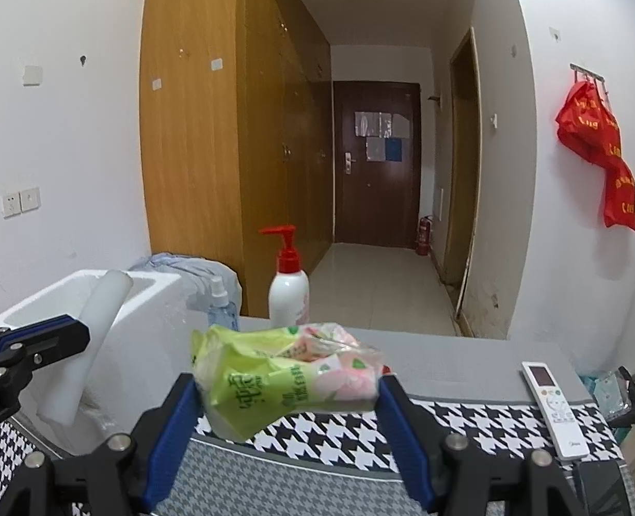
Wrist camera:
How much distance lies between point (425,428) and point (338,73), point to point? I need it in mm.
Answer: approx. 4064 millimetres
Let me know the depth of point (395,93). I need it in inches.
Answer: approx. 131.5 inches
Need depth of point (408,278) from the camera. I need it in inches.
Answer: approx. 112.1 inches
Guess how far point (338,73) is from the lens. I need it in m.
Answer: approx. 3.406 metres
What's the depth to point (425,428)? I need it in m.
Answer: approx. 0.080 metres
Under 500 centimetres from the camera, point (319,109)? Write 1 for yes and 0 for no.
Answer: 1
